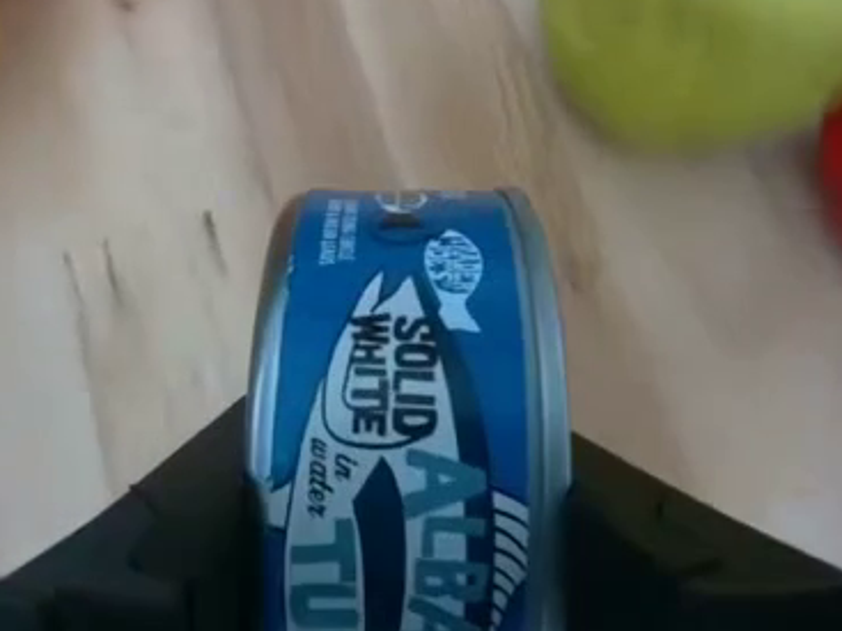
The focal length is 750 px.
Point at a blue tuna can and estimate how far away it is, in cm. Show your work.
Position in the image: (414, 450)
Endpoints: (248, 447), (570, 447)
Span in pixels = 570 − 248 = 322 px
Actual span ≈ 3.4 cm
Depth = focal length × actual span / span in pixels = 750 × 3.4 / 322 = 7.9 cm
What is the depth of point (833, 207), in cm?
18.4
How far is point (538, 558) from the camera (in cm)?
7.5
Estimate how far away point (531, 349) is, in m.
0.080
